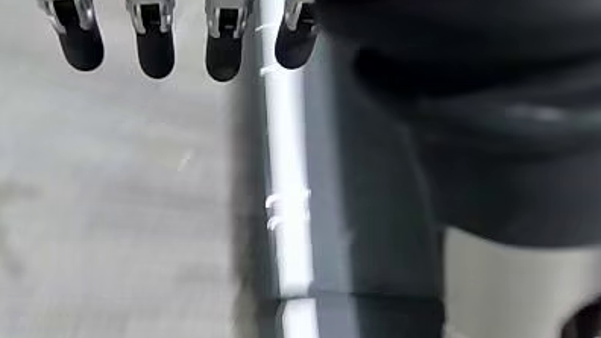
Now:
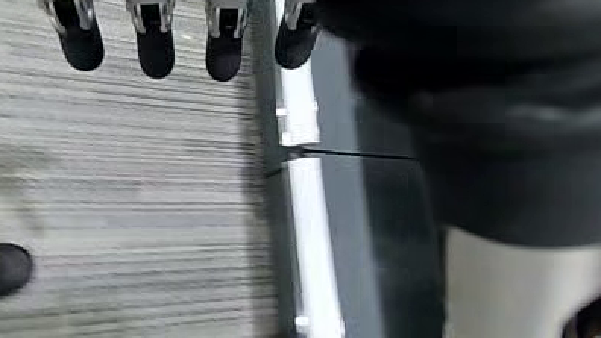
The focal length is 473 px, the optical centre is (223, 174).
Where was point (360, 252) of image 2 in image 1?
out of view
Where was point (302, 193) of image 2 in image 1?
[298, 325]
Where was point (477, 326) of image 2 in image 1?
on the gripper
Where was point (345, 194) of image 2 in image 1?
[341, 329]
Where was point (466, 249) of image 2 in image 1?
on the gripper
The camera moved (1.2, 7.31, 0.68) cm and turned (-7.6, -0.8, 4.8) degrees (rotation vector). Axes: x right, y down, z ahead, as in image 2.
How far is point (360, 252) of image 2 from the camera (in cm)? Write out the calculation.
Same point in image 1: out of view, so can't triangulate
Estimated depth ~ 58.1 cm
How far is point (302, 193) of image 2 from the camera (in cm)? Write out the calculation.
Same point in image 1: (298, 325)
Lens distortion: small
Corrected for the turn = (298, 325) rotated by (7.6, 0.8, -4.8) degrees = (312, 252)
Shift in y = 252 - 193 = 59 px
Pixels from centre = 252 - 174 = 78 px
Depth = (focal length * move down - pixels from centre * move ahead) / shift = (473 * 7.31 - 78 * 0.68) / 59 = (3457.63 - 53.04) / 59 = 3404.59 / 59 = 57.7 cm
